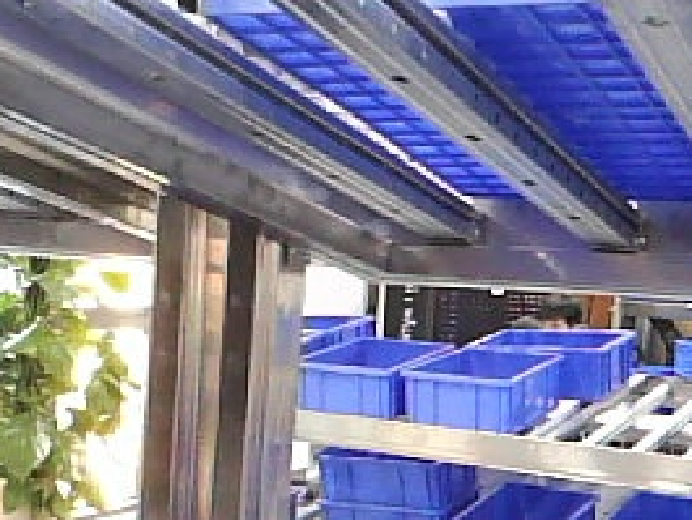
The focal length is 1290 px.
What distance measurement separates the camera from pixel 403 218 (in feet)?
3.37

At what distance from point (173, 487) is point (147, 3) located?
1.577ft

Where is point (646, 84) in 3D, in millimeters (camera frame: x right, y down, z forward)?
(171, -100, 733)

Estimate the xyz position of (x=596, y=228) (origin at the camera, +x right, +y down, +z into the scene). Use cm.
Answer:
(18.9, -2.4, 96.6)

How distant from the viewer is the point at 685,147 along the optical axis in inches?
33.39

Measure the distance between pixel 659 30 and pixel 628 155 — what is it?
1.225 ft

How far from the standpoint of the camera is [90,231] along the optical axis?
1.23 metres

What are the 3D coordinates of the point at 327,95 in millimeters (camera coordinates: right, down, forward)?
(-12, -106, 841)

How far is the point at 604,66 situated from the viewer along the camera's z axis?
71.0cm

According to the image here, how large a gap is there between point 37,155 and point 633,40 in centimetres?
55.4

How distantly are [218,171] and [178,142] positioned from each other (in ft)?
0.16

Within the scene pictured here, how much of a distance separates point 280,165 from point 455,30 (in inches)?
10.94

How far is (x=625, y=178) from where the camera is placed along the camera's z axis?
0.96 metres

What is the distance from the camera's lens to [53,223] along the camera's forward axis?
4.099 feet

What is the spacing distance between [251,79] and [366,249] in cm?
33.5

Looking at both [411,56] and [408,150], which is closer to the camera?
[411,56]

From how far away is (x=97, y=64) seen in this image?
745 mm

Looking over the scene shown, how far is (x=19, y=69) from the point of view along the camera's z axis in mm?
716

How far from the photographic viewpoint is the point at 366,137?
2.939 feet
